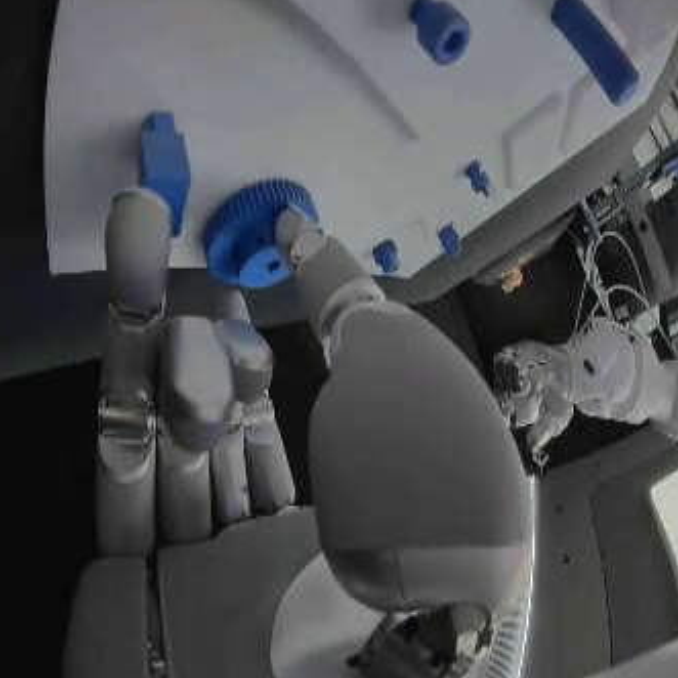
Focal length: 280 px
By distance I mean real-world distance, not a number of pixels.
Euclidean the spot at pixel column 295, row 160–the spot at pixel column 400, row 113: 2 in.
the spot at pixel column 400, row 113 range from camera: 4 in.
distance the spot at pixel column 408, row 89 to the spot at pixel column 451, row 232: 7 in.
the spot at pixel column 451, row 232 depth: 10 in.
Distance (the spot at pixel column 482, row 113, the spot at pixel column 99, row 267): 8 in.
